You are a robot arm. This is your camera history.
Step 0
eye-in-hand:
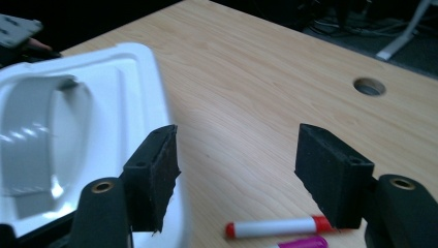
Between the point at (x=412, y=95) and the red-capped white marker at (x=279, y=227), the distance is 31.6 centimetres.
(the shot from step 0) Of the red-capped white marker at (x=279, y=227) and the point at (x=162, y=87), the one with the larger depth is the red-capped white marker at (x=279, y=227).
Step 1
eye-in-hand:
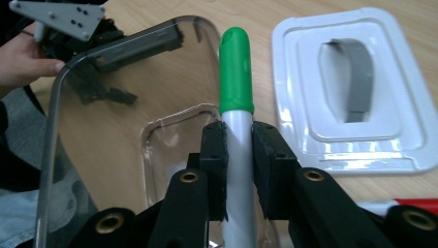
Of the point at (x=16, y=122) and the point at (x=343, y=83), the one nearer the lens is the point at (x=343, y=83).
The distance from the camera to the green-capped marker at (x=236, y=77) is 11.4 centimetres.
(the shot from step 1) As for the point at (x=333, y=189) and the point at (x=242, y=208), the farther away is the point at (x=242, y=208).
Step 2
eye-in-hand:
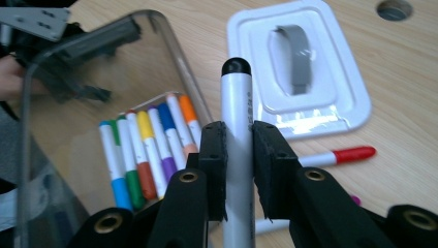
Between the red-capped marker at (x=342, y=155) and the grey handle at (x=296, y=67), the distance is 12.1 centimetres.
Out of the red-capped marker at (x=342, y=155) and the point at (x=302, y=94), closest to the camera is the red-capped marker at (x=342, y=155).
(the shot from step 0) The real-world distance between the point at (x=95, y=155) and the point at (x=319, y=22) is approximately 211.4 centimetres.
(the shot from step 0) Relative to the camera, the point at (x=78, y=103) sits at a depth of 18.2 centimetres.
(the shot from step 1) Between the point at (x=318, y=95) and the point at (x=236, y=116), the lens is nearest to the point at (x=236, y=116).
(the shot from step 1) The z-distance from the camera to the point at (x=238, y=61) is 11.9 centimetres.
